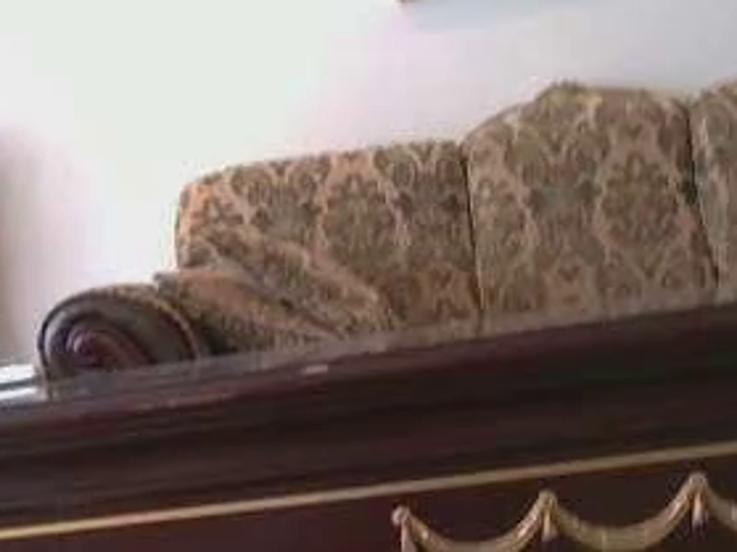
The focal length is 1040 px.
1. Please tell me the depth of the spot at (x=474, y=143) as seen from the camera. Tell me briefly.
It's about 2.63 meters away.
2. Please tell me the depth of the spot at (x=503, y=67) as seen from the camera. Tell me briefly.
It's about 2.86 meters away.
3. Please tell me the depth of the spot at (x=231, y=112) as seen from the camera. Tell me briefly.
It's about 2.96 meters away.
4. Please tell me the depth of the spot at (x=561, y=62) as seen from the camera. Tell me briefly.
It's about 2.84 meters away.
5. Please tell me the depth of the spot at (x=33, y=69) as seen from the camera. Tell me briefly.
It's about 3.04 meters away.
